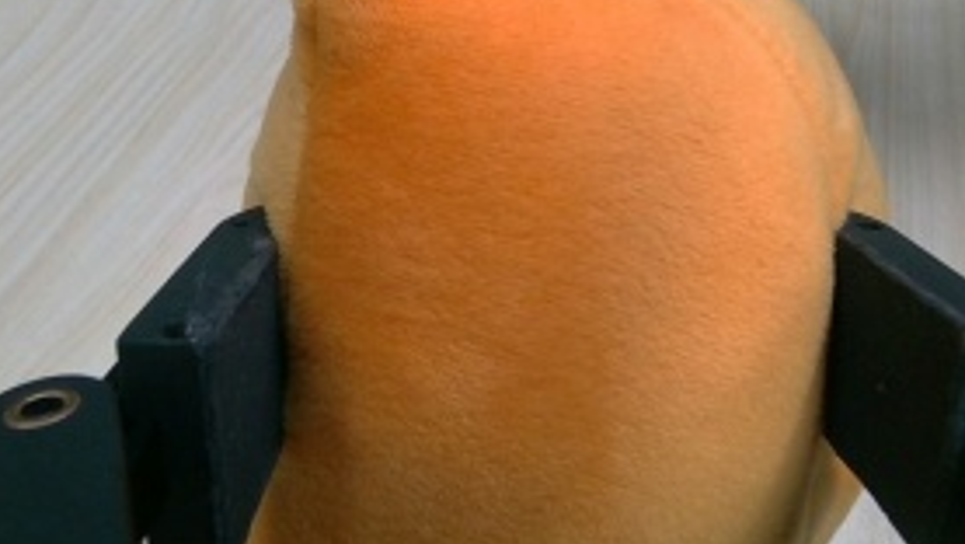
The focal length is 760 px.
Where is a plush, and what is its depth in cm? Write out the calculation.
Location: (566, 169)
Edges: (281, 242), (825, 331)
Size in the image = √((825 − 281)² + (331 − 242)²) = 551 px
True size ≈ 5.8 cm
Depth = focal length × true size / size in the image = 760 × 5.8 / 551 = 8.0 cm
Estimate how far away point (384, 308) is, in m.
0.075
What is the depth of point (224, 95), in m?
0.256
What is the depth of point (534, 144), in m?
0.074
